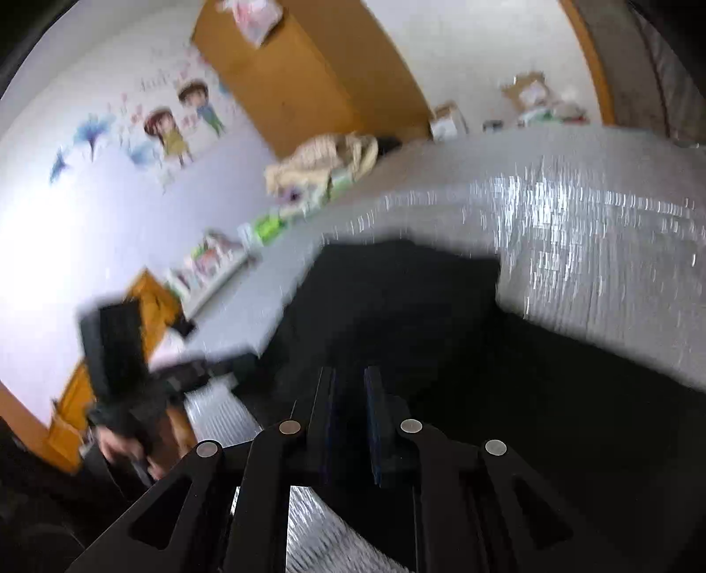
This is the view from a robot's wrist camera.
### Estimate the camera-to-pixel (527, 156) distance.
289 millimetres.

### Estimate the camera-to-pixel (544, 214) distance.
206 millimetres.

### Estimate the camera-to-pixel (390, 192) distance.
409 millimetres.

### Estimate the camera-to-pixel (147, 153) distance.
1066 millimetres.

